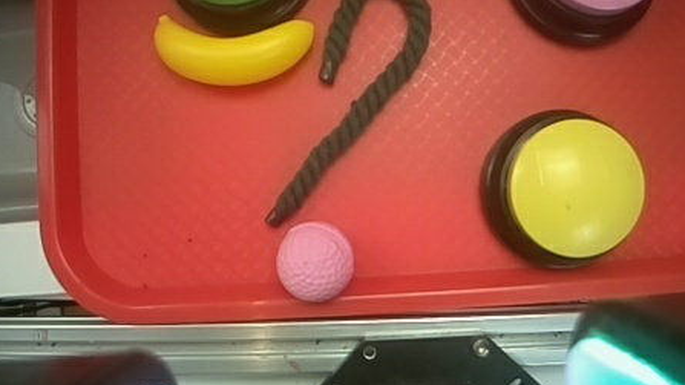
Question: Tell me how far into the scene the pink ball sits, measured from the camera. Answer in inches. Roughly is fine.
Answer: About 10 inches from the camera.

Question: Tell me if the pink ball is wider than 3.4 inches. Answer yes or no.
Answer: no

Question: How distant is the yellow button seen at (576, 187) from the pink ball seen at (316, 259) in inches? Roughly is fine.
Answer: 5 inches or so.

